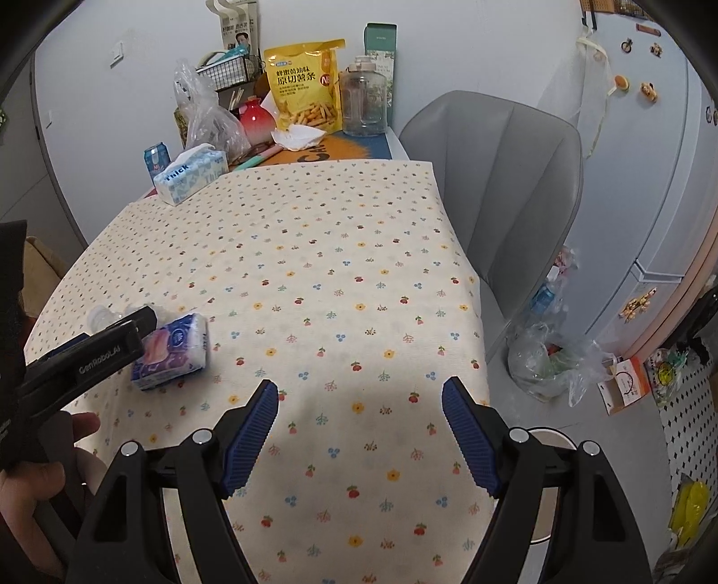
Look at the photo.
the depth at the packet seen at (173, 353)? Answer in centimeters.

Roughly 18.0 centimeters.

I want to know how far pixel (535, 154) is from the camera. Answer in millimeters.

Depth: 447 millimeters.

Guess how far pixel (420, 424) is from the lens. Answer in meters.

I'd estimate 0.165 meters.

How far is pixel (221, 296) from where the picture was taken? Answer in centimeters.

It's about 24.7 centimeters away.

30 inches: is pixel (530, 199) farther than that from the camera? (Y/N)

N

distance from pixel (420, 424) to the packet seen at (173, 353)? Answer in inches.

It's about 7.5 inches.

